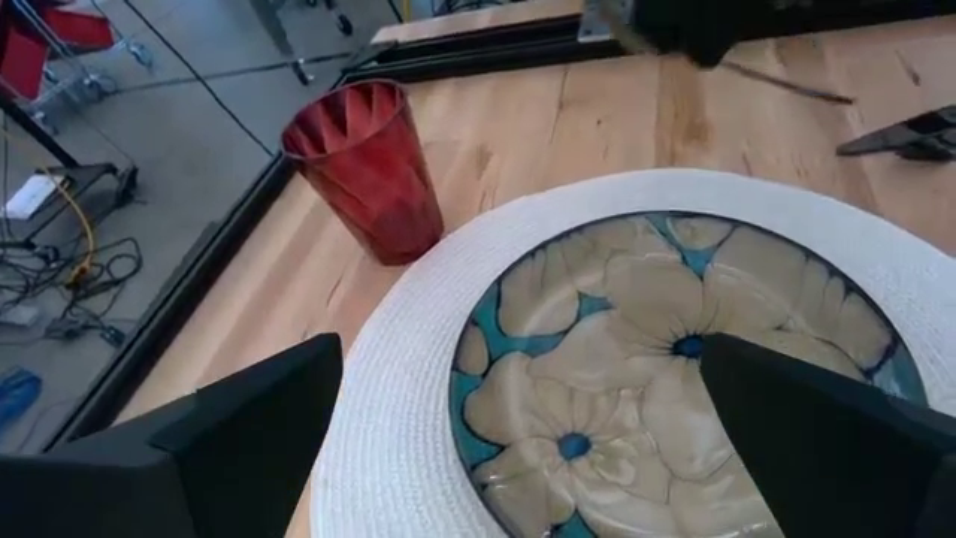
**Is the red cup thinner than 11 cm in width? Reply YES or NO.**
YES.

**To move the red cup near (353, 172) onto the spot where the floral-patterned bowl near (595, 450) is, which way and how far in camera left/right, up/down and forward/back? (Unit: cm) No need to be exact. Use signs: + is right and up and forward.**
(14, -16, -7)

